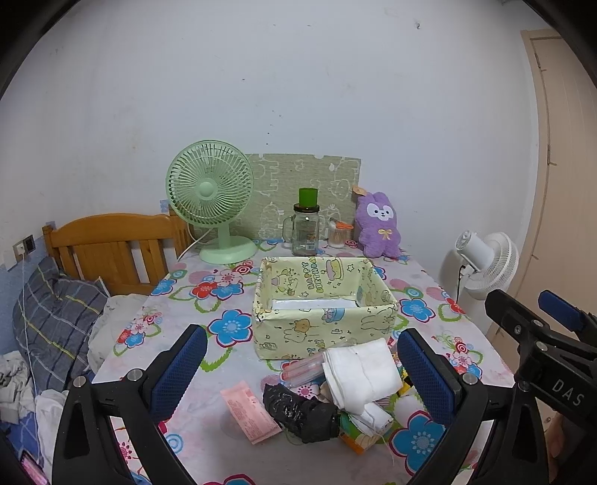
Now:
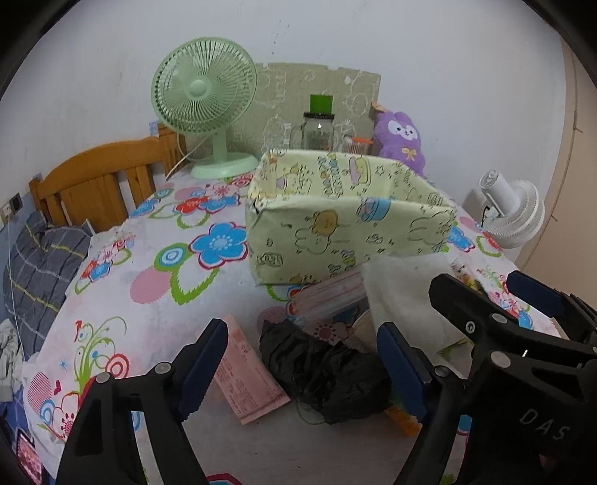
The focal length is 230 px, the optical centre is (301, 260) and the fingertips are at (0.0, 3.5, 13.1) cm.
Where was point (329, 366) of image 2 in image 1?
[304, 411]
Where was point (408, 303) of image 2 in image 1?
[347, 376]
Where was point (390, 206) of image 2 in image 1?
[344, 312]
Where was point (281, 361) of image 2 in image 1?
[276, 409]
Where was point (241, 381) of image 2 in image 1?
[252, 419]
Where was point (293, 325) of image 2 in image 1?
[283, 388]
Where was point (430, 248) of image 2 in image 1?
[380, 332]
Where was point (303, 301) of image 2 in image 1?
[290, 371]
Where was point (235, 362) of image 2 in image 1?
[248, 408]
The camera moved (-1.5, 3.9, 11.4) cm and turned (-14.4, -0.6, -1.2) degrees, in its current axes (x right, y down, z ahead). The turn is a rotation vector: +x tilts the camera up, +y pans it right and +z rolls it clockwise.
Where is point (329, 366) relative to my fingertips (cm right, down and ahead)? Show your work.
In image 1: (304, 411)
Lens distortion: too large to triangulate
Estimated depth ≈ 13.3 cm
Right of the camera ≈ 1.8 cm
Down from the camera ≈ 6.6 cm
Offset = (right, down, depth) - fingertips = (1.8, 6.6, 13.3) - (0.0, 3.5, 13.1) = (1.8, 3.1, 0.2) cm
Between the fingers? no
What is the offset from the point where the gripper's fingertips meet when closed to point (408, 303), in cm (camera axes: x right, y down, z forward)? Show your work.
In image 1: (347, 376)
Lens distortion: noticeable, but triangulation still works here
Corrected for the turn = (347, 376) rotated by (14.4, 0.6, 1.2) degrees = (344, 311)
Parallax in x = 344 - 408 = -64 px
Pixels from centre = 344 - 301 = 43 px
Depth = (focal length * move right - pixels from centre * move ahead) / parallax = (230 * (-1.5) - 43 * 11.4) / (-64) = (-345 - 490.2) / (-64) = -835.2 / (-64) = 13.1 cm
Right of the camera ≈ 6.7 cm
Down from the camera ≈ 2.7 cm
Offset = (right, down, depth) - fingertips = (6.7, 2.7, 13.1) - (0.0, 3.5, 13.1) = (6.7, -0.8, 0.0) cm
Between the fingers? no
